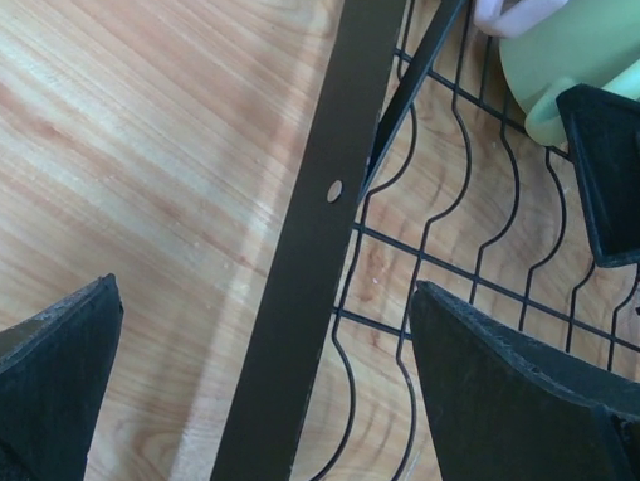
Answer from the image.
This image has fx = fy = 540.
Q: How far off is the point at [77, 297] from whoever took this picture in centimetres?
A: 12.1 cm
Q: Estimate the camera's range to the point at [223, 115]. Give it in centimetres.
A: 23.6 cm
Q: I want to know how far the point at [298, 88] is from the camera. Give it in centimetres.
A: 25.9 cm
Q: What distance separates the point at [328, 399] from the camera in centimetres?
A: 24.6 cm
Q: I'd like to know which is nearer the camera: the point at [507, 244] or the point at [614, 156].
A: The point at [614, 156]
